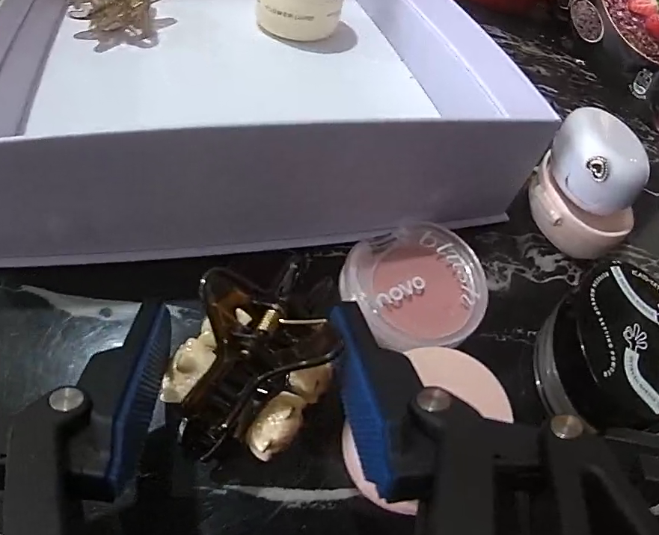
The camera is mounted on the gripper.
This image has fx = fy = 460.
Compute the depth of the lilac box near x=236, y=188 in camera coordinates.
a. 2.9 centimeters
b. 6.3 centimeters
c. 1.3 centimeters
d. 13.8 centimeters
d
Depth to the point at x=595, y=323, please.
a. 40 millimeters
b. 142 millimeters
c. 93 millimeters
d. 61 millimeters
b
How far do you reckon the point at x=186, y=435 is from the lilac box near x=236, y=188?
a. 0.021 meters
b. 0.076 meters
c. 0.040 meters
b
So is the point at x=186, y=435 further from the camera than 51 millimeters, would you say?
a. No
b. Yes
b
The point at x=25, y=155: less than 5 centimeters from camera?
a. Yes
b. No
b
